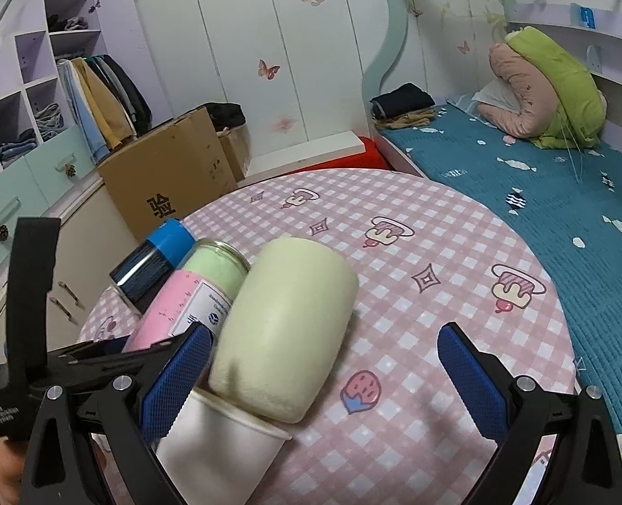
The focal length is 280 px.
foreground pick, the surface at column 496, row 65 vs the surface at column 225, row 465: The surface at column 225, row 465.
range the surface at column 501, row 130 to the surface at column 230, row 58: 145.5 centimeters.
closer to camera (the surface at column 230, row 58 vs the surface at column 93, row 289): The surface at column 93, row 289.
the surface at column 501, row 130 distance to camera: 104.6 centimeters.
the surface at column 184, row 433/the surface at column 199, row 37 farther from lens: The surface at column 199, row 37.
